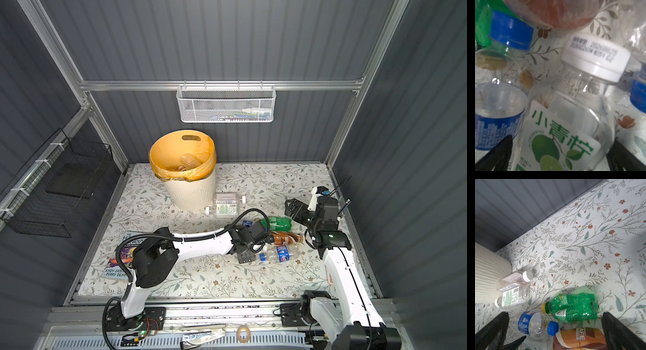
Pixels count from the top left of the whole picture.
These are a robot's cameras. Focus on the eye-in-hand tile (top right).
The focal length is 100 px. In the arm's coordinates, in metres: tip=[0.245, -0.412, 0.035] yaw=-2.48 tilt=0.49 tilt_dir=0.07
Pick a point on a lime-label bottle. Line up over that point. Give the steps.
Lime-label bottle: at (568, 130)
Going straight down, the gripper lands at: (557, 139)
Error right in the picture ≈ 0.018 m
Error up in the picture ≈ 0.029 m
Picture right, in the arm's axes = (cos(yaw), sin(yaw)) = (cos(-2.48), sin(-2.48)) = (-0.789, -0.614)
Picture up, in the arm's axes = (-sin(yaw), cos(yaw)) = (0.614, -0.789)
Move = error right × picture right + error up × picture up = 0.018 × (-0.789, -0.614) + 0.029 × (0.614, -0.789) = (0.004, -0.034) m
New position = tip + move = (0.245, -0.412) + (0.004, -0.034) = (0.249, -0.446) m
Distance to move = √(0.004² + (-0.034)²) = 0.034 m
Lined up already (within 0.02 m)? 0.034 ≥ 0.02, so no
